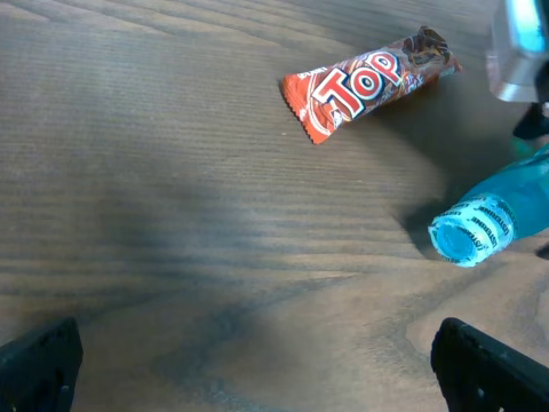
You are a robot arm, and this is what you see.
Query: The bottle — how far ahead of the fingertips along the approach axis?
[A] 425 mm
[B] 116 mm
[C] 222 mm
Result: B
Query: The bottle, left or right of the fingertips, and how much?
[A] left 154 mm
[B] right 154 mm
Result: B
